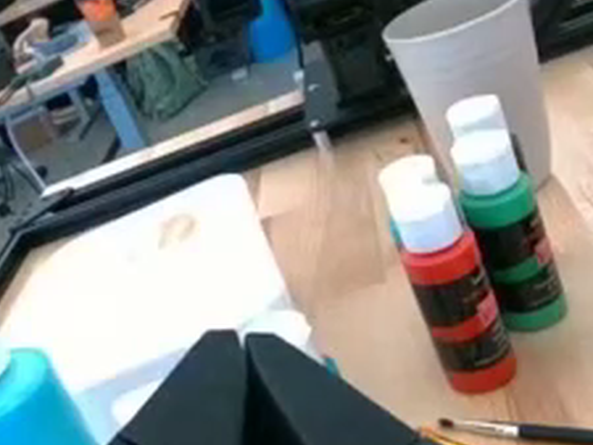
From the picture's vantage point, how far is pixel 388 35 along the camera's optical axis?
55.7cm

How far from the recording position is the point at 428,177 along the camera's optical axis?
15.95 inches

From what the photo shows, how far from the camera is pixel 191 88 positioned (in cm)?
400.8

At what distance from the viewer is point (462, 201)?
0.42 meters

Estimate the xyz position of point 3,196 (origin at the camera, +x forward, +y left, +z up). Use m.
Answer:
(3.459, 1.234, 0.112)

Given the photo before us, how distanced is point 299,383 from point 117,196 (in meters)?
0.75

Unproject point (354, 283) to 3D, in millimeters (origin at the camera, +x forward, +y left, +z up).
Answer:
(547, -34, -38)

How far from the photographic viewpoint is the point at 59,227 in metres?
0.82

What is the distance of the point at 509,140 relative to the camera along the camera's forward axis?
41.6cm

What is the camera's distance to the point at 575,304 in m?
0.45

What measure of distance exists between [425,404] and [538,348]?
0.198 feet

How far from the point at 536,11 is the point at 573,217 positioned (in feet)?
0.92

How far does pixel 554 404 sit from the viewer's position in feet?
1.29

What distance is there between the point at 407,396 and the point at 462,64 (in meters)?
0.20

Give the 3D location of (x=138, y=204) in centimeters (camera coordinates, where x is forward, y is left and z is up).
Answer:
(80.7, 15.3, 1.8)

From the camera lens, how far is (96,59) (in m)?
2.05
